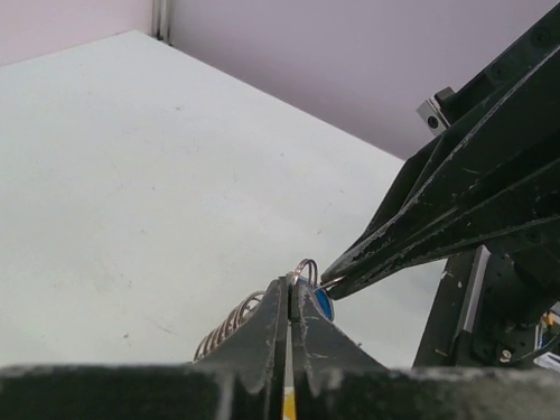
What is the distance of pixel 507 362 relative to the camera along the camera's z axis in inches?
18.13

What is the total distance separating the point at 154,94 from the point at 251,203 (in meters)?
0.28

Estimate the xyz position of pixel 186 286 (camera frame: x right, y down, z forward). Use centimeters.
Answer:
(-9.6, 7.9, 45.2)

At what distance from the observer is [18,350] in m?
0.36

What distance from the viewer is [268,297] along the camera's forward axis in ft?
0.41

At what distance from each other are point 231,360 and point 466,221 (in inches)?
3.99

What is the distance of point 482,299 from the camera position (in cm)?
52.7

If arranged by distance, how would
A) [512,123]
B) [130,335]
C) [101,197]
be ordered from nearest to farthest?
[512,123]
[130,335]
[101,197]

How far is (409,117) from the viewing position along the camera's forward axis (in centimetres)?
79.8

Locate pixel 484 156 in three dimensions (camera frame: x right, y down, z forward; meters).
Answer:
(0.067, -0.018, 0.143)

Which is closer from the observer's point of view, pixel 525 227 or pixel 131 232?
pixel 525 227

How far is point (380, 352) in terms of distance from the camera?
1.480ft

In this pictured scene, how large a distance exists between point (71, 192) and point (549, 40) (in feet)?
1.63

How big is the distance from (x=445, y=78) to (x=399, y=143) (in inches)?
5.60

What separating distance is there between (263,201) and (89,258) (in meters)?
0.23

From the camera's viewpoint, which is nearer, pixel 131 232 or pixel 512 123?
pixel 512 123

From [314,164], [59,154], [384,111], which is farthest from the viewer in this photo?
[384,111]

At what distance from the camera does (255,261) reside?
1.642ft

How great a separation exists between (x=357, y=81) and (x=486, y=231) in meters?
0.71

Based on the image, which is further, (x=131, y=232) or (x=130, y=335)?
(x=131, y=232)

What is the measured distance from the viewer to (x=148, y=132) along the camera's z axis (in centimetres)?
63.9

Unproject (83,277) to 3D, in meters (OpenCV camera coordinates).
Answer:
(-0.193, 0.066, 0.431)

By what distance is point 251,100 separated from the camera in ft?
2.60
